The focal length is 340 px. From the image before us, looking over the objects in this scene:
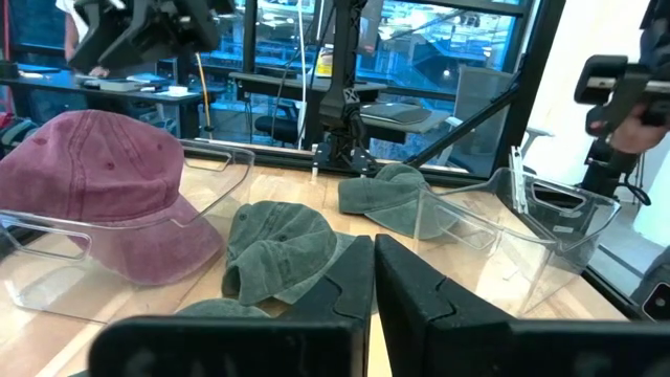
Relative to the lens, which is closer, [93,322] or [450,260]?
[93,322]

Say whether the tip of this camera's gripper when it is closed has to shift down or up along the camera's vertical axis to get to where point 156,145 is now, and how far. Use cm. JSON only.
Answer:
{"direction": "up", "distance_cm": 7.4}

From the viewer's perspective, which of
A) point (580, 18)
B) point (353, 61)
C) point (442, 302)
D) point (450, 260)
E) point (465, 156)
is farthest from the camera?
point (580, 18)

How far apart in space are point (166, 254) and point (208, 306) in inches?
4.17

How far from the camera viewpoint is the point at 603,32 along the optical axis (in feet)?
7.268

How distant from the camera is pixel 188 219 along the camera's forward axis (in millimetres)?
389

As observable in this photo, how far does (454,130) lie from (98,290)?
667 millimetres

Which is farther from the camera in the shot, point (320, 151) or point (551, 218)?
point (320, 151)

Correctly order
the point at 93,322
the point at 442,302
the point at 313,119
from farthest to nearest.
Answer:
the point at 313,119 > the point at 93,322 > the point at 442,302

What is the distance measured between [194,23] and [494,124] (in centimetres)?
66.5

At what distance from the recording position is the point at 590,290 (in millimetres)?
449

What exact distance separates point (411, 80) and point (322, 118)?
2.079 metres

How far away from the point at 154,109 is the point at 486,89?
1.772 metres

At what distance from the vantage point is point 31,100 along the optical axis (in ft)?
5.680

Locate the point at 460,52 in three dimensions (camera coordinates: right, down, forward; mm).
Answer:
(912, -1043, 2518)

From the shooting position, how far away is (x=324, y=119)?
2.360 ft

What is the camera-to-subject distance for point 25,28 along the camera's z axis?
7.797 ft

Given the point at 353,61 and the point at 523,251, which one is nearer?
the point at 523,251

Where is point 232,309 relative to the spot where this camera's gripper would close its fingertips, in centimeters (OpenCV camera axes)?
(-9.6, 7.7, 16.7)

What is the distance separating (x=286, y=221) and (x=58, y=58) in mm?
2965

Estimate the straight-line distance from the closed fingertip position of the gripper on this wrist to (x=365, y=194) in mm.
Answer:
469

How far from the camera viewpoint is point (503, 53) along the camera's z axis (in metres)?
2.507

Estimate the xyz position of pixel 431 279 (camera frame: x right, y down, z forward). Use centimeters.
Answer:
(2.0, 1.9, 7.3)

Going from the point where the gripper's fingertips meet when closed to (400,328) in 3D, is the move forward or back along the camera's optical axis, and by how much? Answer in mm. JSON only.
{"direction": "back", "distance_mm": 35}

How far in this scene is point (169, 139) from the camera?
40.3 cm

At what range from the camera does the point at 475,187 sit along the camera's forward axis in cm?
79.0

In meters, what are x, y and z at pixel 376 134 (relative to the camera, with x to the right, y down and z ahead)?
(0.121, -0.183, 1.071)
